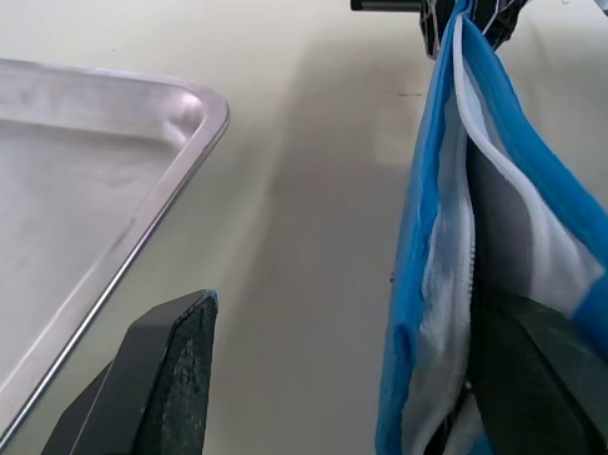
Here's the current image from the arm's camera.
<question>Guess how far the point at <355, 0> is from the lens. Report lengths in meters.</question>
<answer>about 0.241 m</answer>
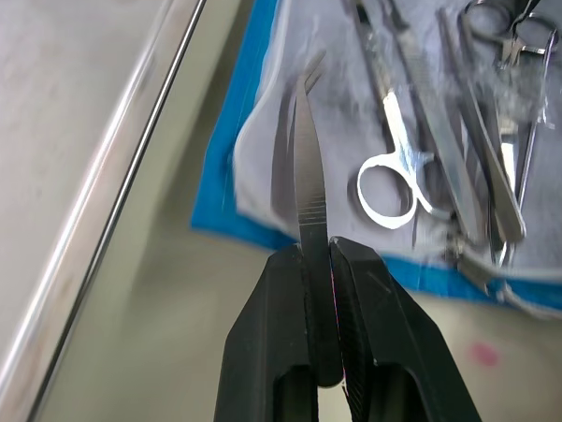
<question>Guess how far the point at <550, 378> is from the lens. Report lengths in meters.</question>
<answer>about 0.127 m</answer>
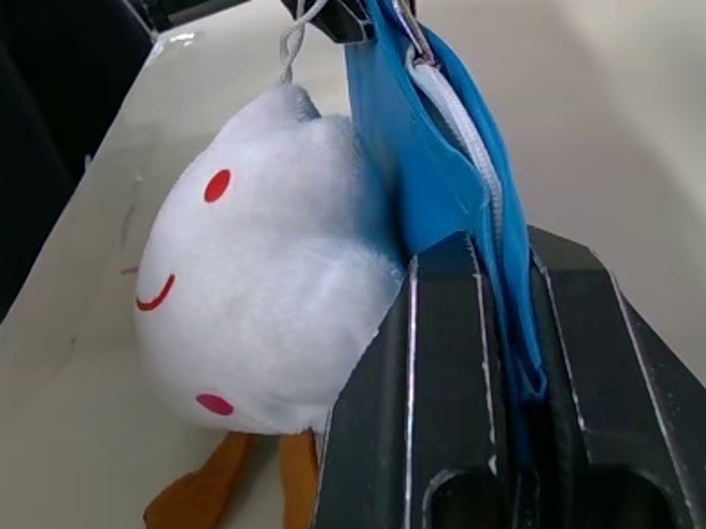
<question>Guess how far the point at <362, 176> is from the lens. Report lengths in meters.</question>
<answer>about 0.150 m</answer>
